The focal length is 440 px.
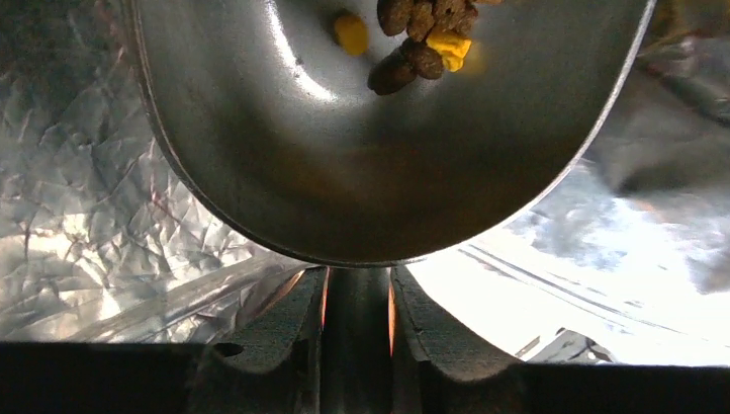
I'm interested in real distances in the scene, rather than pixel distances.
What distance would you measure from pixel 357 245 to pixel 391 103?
4.8cm

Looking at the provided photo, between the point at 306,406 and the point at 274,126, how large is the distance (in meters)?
0.074

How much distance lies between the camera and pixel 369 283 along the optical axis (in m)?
0.118

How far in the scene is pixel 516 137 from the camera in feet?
0.399

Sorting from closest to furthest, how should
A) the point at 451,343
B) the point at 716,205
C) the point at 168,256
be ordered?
the point at 451,343 → the point at 168,256 → the point at 716,205

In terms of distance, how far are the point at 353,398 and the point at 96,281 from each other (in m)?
0.102

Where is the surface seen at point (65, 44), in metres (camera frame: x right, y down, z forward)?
(-0.074, -0.040, 0.106)

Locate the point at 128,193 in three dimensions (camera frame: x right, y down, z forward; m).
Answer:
(-0.073, -0.004, 0.134)

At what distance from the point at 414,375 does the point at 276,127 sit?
8.0 cm

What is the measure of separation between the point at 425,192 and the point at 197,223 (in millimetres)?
79

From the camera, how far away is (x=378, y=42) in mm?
132

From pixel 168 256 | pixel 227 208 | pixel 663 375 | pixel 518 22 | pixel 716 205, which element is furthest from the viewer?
pixel 716 205

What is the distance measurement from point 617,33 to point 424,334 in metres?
0.083

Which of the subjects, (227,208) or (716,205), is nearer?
(227,208)

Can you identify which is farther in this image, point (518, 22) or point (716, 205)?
point (716, 205)

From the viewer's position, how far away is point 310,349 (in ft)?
0.285

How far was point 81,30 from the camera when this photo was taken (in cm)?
10.6

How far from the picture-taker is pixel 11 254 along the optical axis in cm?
13.1

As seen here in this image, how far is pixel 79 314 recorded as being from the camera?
15.4cm

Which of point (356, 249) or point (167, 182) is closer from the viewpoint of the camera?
point (356, 249)

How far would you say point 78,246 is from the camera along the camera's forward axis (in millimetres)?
138

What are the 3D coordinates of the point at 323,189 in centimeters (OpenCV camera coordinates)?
(-1.2, -0.5, 12.5)

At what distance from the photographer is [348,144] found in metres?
0.132
